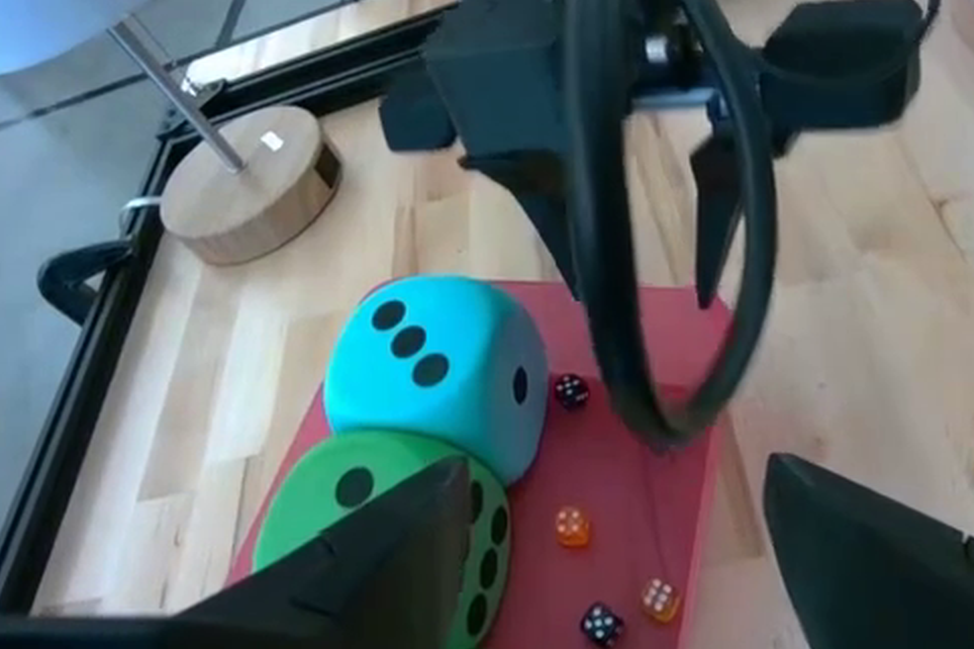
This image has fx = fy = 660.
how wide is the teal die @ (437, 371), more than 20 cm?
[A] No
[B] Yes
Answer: A
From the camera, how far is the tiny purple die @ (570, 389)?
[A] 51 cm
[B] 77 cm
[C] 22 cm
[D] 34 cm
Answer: D
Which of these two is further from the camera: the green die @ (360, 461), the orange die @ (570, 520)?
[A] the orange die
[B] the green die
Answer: A
